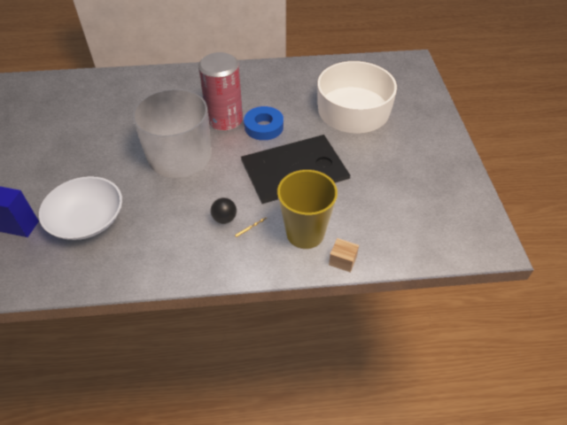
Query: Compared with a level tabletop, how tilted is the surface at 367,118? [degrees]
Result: 88°
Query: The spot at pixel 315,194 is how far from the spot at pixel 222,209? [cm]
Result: 13.8 centimetres
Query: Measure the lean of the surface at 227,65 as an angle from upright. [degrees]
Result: 89°
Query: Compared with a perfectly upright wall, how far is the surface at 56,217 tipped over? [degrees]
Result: 51°
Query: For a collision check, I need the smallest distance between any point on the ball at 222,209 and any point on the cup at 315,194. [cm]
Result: 7.4 centimetres
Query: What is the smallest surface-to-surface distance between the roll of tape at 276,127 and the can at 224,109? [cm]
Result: 0.6 centimetres
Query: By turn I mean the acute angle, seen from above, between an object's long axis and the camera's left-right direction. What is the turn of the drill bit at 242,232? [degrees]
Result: 38°
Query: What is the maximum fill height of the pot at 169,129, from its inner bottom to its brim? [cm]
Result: 9.0 centimetres
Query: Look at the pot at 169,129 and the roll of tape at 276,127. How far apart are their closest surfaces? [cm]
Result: 6.8 centimetres
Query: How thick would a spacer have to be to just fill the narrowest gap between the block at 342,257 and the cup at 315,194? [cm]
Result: 2.0 centimetres
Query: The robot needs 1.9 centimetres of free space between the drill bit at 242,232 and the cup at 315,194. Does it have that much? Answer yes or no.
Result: yes
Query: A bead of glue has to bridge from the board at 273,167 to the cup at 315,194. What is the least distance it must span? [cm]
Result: 4.8 centimetres
